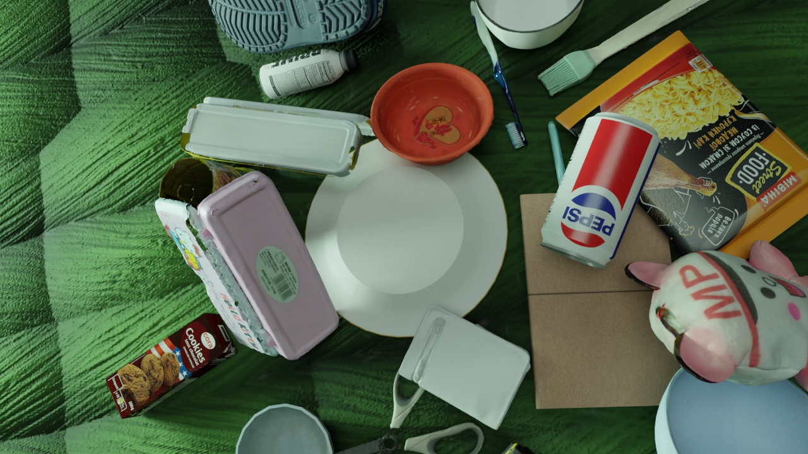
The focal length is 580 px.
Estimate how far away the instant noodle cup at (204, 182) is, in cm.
64.3
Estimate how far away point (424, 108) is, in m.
0.605
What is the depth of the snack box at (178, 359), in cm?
65.8
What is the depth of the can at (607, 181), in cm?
53.7
